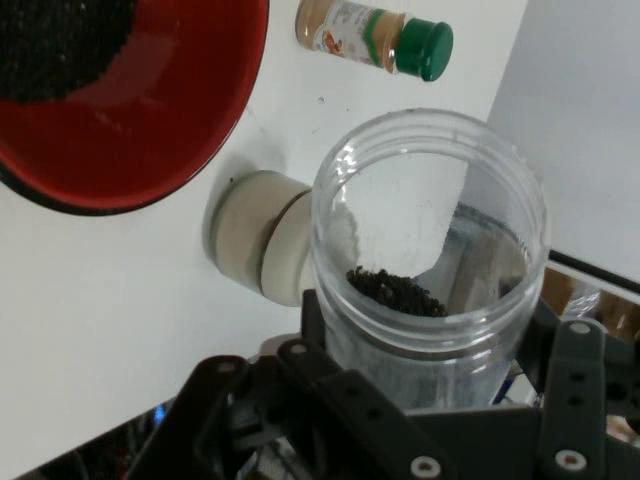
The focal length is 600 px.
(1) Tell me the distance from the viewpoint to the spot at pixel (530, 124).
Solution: 1140 mm.
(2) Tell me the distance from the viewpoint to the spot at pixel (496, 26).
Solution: 741 mm.
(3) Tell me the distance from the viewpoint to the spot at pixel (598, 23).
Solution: 1001 mm.
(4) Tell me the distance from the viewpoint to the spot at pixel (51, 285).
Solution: 320 mm.
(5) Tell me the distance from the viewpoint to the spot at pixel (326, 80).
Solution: 466 mm.
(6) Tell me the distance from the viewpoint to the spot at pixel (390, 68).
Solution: 388 mm.
